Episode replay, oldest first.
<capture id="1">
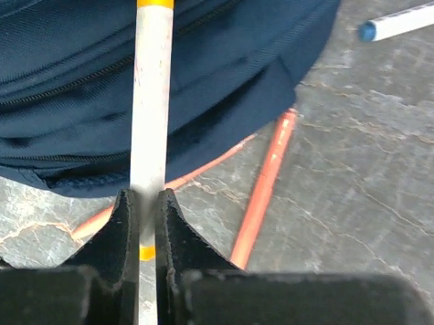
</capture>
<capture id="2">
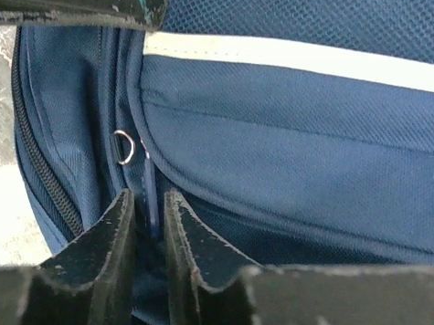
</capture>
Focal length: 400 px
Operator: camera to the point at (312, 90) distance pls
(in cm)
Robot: 13.3
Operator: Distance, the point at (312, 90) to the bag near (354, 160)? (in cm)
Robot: 2.6
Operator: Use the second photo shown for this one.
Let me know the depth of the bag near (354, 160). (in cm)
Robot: 13.6
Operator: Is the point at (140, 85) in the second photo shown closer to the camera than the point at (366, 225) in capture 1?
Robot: yes
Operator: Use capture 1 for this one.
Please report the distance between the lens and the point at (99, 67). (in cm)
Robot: 15.2
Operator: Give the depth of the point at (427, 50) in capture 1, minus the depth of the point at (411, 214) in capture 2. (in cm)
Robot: 13.5
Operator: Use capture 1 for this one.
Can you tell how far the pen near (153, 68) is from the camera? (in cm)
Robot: 13.4
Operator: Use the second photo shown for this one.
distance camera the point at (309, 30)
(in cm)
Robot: 13.4
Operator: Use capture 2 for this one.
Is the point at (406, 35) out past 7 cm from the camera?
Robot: yes
